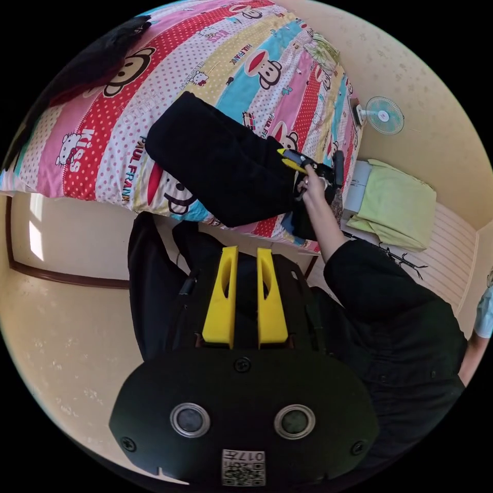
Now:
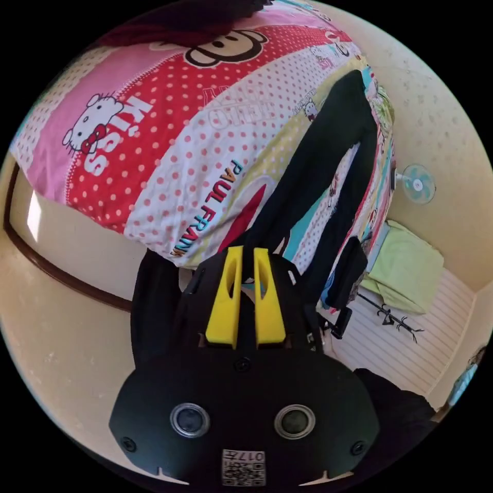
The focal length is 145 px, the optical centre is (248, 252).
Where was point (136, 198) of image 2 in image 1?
[96, 174]
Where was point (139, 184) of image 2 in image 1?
[96, 167]
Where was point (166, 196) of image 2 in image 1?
[110, 168]
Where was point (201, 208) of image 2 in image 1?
[128, 167]
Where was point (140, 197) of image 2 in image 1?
[98, 173]
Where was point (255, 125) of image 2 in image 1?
[151, 111]
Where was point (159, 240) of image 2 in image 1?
[112, 193]
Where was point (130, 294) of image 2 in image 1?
[128, 274]
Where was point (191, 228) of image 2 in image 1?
[126, 180]
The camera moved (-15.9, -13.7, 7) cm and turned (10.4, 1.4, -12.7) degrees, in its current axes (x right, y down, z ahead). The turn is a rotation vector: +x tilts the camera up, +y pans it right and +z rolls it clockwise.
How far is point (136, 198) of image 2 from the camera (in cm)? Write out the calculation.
Same point in image 1: (96, 174)
Lens distortion: too large to triangulate
Depth ≈ 12.2 cm
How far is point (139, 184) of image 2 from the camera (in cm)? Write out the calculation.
Same point in image 1: (96, 167)
Lens distortion: too large to triangulate
Depth ≈ 11.7 cm
